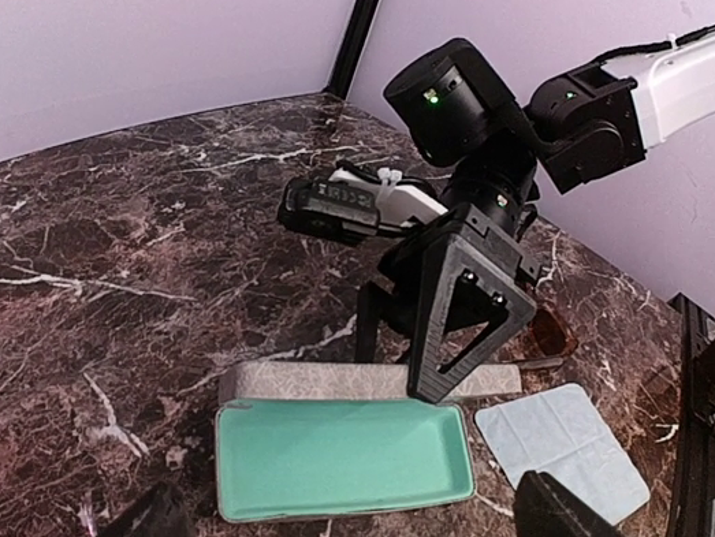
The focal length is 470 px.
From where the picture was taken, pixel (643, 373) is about 449 mm away.
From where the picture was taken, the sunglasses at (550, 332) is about 414 mm away.
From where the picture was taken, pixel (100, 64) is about 448 mm away.
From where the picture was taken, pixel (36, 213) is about 351 mm away.
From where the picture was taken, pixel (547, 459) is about 325 mm away.
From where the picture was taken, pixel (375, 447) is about 269 mm away.
